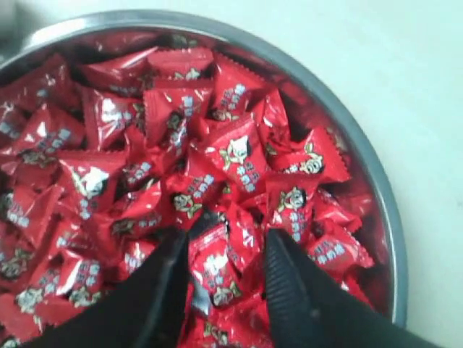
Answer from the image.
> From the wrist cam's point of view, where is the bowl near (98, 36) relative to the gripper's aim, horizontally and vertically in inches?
2.3 inches left and 2.6 inches up should do it.
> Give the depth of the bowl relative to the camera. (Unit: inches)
It's roughly 6.5 inches from the lens.
